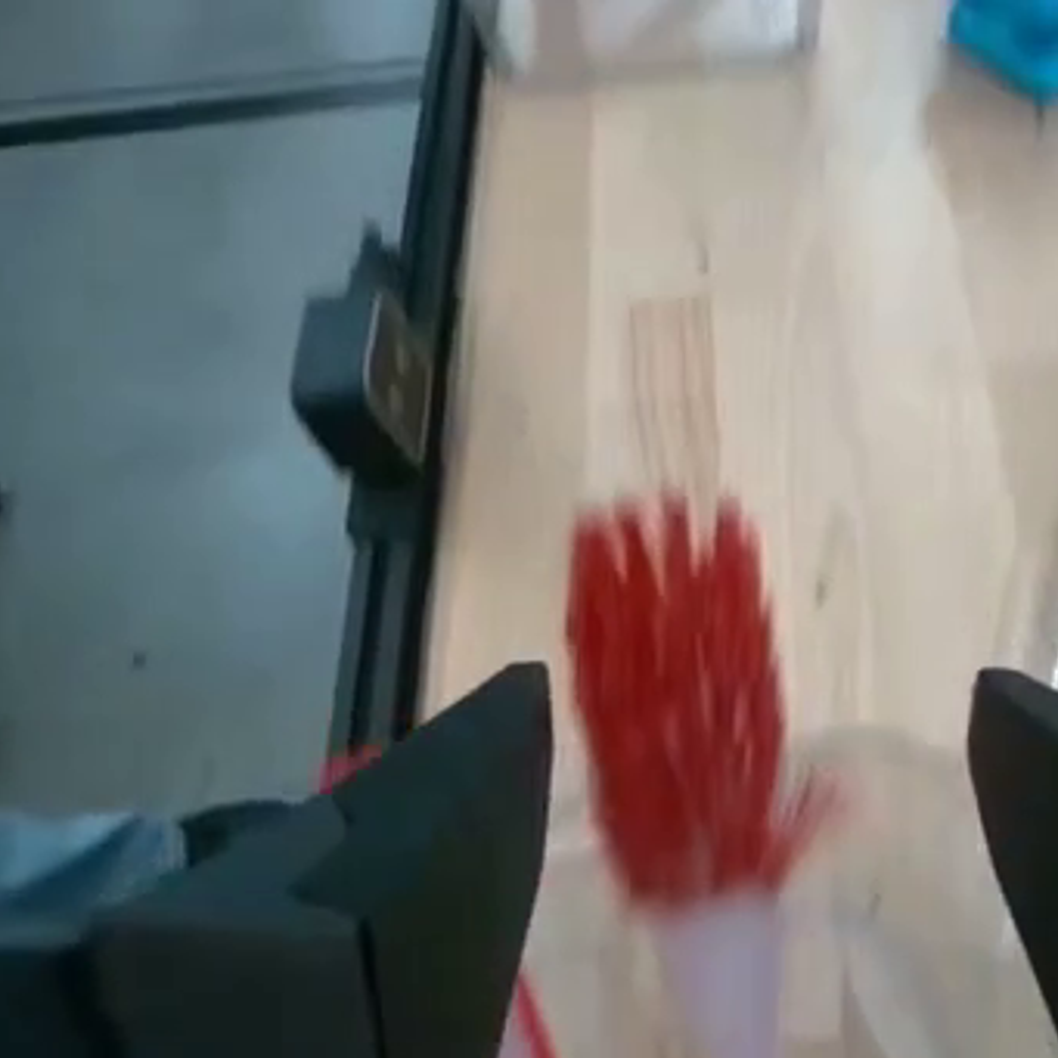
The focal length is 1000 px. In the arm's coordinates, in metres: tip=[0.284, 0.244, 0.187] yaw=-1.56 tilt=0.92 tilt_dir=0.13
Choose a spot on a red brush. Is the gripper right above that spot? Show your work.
Red brush: pixel (677, 699)
Where the gripper would land: (823, 985)
Error right in the picture ≈ -0.015 m
Error up in the picture ≈ 0.016 m
Picture right, in the arm's axes = (cos(yaw), sin(yaw)) = (cos(-1.56), sin(-1.56)) = (0.011, -1.000)
Picture up, in the arm's axes = (-sin(yaw), cos(yaw)) = (1.000, 0.011)
Move = error right × picture right + error up × picture up = -0.015 × (0.011, -1.000) + 0.016 × (1.000, 0.011) = (0.016, 0.015) m
Target = tip + move = (0.284, 0.244) + (0.016, 0.015) = (0.300, 0.259) m
Distance to move = √(0.016² + 0.015²) = 0.022 m
Lined up (within 0.02 m)? 0.022 ≥ 0.02, so no
